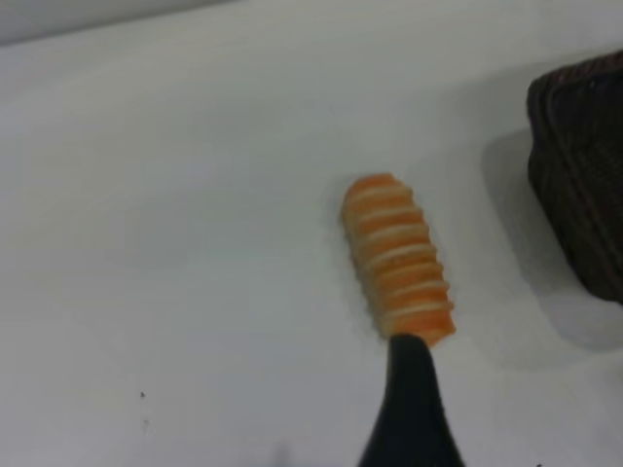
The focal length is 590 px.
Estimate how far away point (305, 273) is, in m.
0.49
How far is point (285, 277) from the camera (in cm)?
48.7
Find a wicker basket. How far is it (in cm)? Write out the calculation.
Position in the image: (576, 101)
Edge pixels: (575, 65), (575, 269)
Apparent span = 269 - 65 = 204 px
Real span ≈ 16.1 cm
Distance = focal length * real span / apparent span = 590 * 16.1 / 204 = 46.6 cm
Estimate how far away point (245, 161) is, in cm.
52.8
